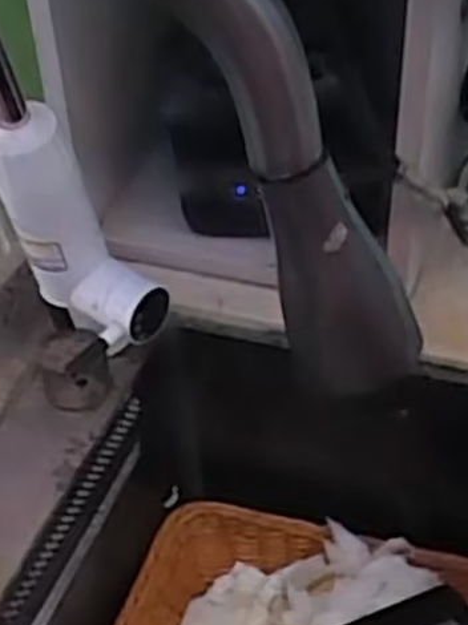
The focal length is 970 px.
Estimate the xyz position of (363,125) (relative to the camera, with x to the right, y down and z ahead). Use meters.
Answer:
(0.104, -0.150, 0.813)

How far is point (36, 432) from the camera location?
0.658 metres

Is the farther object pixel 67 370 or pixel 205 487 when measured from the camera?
pixel 205 487

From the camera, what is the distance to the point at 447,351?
0.691 meters

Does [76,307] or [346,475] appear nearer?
[76,307]

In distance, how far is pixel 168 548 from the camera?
0.797 m

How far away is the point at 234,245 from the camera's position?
0.808m

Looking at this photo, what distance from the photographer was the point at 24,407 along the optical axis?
679 mm

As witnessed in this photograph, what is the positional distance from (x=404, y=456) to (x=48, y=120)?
1.472ft

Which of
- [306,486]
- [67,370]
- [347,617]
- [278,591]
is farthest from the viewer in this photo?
[306,486]

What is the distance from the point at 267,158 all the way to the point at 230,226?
1.516 feet

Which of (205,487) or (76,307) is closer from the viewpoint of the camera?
(76,307)

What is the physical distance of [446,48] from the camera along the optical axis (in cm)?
66.7

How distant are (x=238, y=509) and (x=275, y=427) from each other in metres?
0.077

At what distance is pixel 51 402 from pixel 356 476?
0.319 metres

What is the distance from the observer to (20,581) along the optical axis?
0.571 meters

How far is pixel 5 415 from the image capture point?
2.196ft

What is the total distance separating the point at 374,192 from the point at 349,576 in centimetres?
30.1

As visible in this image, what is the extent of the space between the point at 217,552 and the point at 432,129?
0.387m

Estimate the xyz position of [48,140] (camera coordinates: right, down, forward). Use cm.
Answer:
(-10.8, -10.0, 57.5)

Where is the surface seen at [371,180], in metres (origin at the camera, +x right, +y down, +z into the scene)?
(0.091, -0.087, 0.660)

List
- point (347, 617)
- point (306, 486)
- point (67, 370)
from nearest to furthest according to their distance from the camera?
point (67, 370) < point (347, 617) < point (306, 486)

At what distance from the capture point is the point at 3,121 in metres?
0.557
